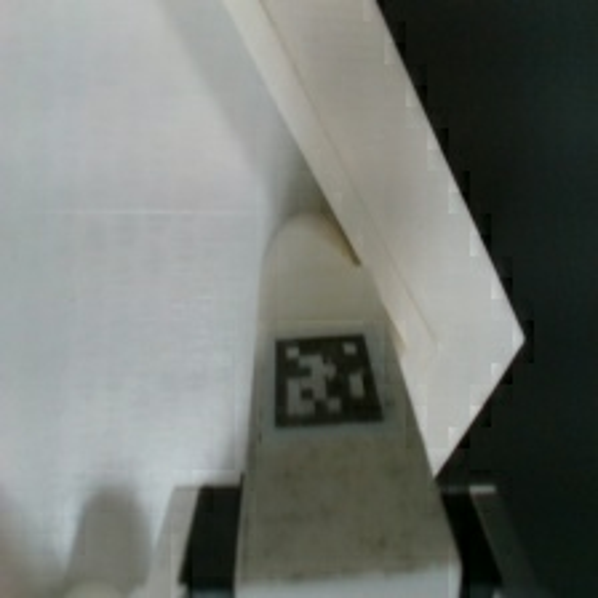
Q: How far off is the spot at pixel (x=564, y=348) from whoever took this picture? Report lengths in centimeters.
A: 16.4 centimeters
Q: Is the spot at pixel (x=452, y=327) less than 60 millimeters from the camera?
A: no
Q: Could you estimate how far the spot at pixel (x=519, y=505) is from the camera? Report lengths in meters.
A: 0.178 meters
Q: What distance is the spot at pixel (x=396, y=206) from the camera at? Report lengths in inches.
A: 4.5 inches
